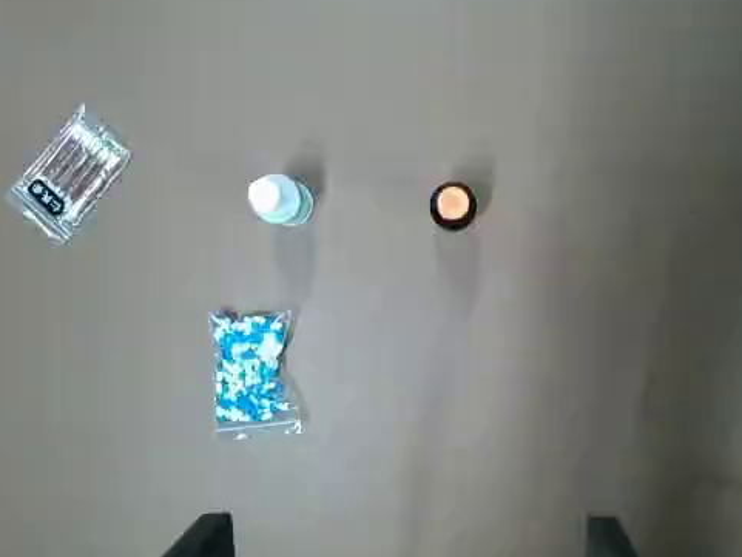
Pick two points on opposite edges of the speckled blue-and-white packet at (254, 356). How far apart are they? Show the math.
Real size: about 12.4 cm
Opposite edges: (253, 315), (258, 427)
Size in the image = sqrt((258 - 253)^2 + (427 - 315)^2) = 112 px
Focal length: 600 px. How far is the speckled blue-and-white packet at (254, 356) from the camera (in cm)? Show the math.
Distance = focal length * real size / size in the image = 600 * 12.4 / 112 = 66.4 cm
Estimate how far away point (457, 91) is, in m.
0.62
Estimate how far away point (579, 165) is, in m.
0.62
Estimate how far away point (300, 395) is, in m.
0.66
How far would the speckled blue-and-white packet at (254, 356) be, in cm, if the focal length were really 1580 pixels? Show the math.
Distance = focal length * real size / size in the image = 1580 * 12.4 / 112 = 174.9 cm
